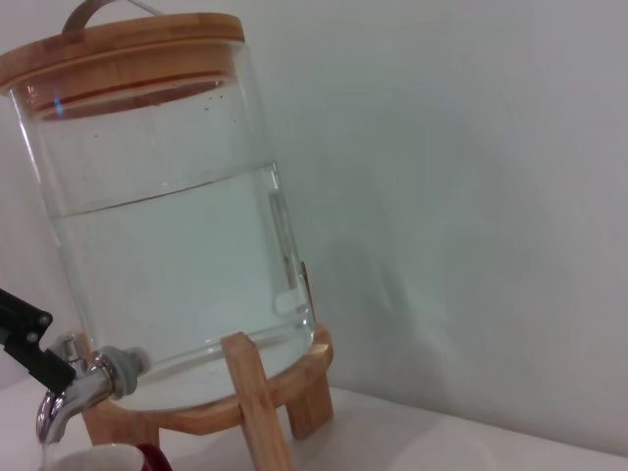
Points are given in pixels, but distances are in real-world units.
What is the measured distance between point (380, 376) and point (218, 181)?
269mm

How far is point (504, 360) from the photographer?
0.439m

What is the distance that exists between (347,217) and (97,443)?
262 mm

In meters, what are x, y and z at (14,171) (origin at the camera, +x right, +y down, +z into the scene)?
(-0.504, -0.111, 0.987)

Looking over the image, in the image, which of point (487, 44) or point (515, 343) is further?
point (515, 343)

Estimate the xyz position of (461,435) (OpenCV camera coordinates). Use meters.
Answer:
(0.108, 0.151, 0.458)

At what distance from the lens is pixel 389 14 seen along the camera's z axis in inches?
16.48

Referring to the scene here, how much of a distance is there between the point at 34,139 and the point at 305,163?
229 millimetres

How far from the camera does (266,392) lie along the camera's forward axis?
1.087 feet

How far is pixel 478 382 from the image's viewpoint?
0.462 m

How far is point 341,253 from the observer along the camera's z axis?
0.522m

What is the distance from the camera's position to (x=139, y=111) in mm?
329

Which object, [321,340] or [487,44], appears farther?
[321,340]

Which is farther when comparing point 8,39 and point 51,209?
point 8,39

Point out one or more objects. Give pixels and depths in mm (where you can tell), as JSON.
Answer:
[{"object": "wooden lid", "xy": [123, 50], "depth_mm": 312}, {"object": "cup", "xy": [108, 457]}, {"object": "chrome faucet", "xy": [78, 392], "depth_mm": 346}, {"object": "clear water jar", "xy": [173, 245]}]

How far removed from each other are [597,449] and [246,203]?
0.290 m

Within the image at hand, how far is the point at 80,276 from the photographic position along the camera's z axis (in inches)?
14.21

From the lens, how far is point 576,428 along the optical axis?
0.415 metres
